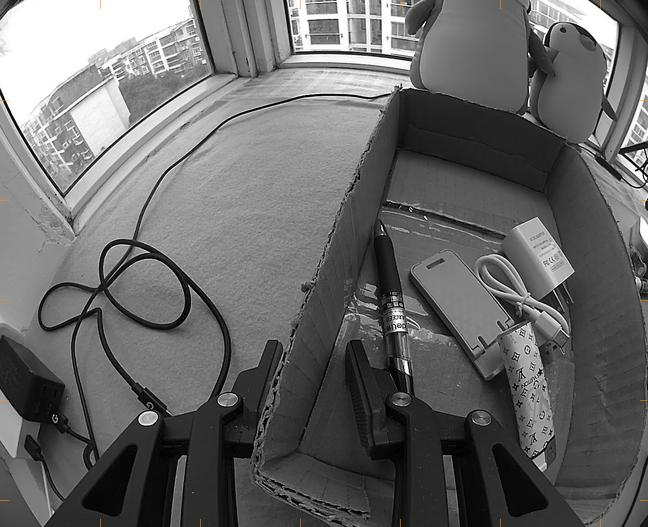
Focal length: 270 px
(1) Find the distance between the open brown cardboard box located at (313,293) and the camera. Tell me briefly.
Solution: 8.6 centimeters or so.
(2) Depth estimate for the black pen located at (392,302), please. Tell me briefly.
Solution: Estimated at 13.1 centimeters.
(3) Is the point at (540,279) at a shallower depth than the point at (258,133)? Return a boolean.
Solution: true
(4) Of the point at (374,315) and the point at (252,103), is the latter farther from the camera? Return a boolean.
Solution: true
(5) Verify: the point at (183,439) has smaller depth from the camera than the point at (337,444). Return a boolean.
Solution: true
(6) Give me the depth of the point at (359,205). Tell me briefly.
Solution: The point at (359,205) sits about 12.7 centimeters away.
